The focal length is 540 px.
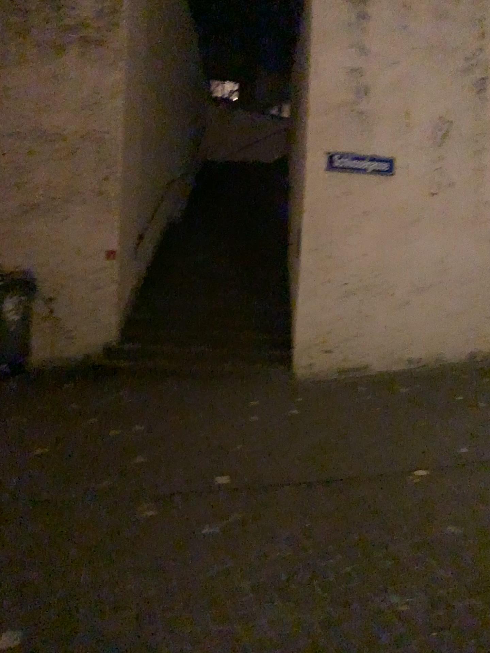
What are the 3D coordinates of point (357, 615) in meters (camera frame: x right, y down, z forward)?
(0.48, 1.25, 2.29)

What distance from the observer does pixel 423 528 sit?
3076 millimetres

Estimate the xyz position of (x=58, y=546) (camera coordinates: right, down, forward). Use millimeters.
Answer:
(-972, 1188, 2842)

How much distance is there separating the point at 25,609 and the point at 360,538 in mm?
1689

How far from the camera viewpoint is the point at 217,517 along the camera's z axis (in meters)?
3.20

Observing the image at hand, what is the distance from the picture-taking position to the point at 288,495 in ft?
11.6

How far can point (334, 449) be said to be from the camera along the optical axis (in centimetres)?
442

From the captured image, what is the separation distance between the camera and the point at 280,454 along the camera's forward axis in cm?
429

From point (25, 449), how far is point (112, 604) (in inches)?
91.0

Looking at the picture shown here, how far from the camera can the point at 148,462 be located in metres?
4.10

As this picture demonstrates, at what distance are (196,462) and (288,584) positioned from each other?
1.72 metres

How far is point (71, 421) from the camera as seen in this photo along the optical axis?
498 cm

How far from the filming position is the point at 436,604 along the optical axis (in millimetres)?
2379

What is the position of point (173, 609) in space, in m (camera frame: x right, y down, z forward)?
(-0.30, 1.24, 2.32)

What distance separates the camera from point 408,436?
4680 millimetres
